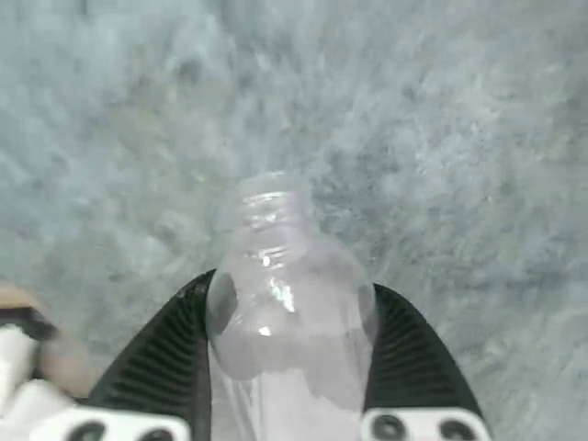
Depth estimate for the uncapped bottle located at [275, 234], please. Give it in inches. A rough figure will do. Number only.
5
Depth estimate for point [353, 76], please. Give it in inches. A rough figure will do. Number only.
5
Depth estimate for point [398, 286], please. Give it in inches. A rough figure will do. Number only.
6
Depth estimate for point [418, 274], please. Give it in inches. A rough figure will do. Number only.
6
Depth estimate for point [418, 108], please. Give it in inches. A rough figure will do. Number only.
5
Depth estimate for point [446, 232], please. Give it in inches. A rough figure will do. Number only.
5
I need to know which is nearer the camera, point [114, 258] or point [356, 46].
point [356, 46]
